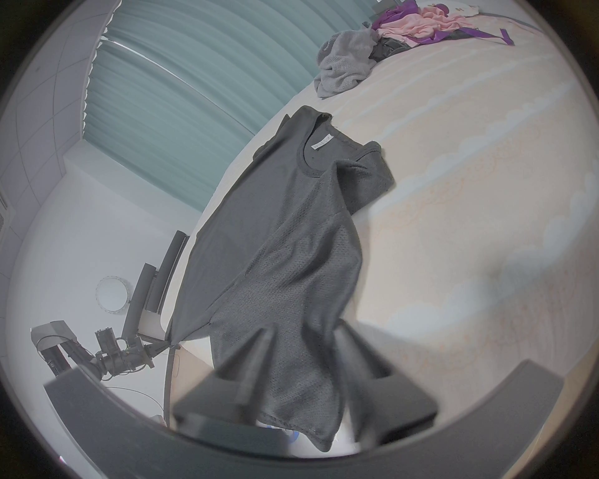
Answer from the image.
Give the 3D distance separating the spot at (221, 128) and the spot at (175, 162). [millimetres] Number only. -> 833
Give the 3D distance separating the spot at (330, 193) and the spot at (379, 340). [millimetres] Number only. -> 96
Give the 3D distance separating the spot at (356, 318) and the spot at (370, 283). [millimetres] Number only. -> 21
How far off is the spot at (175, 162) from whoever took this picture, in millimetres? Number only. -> 1638
